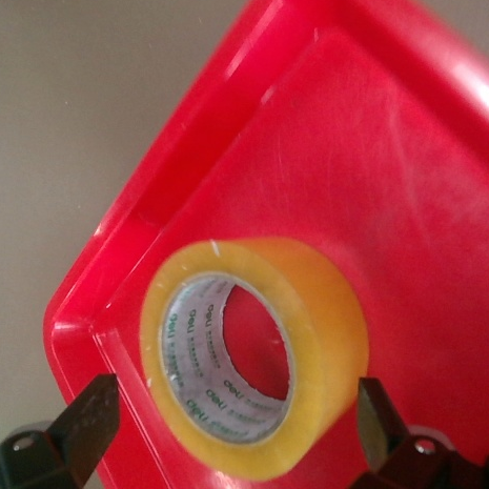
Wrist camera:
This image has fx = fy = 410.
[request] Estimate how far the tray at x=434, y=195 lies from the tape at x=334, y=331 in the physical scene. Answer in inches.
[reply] 3.0
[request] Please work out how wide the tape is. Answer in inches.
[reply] 4.4
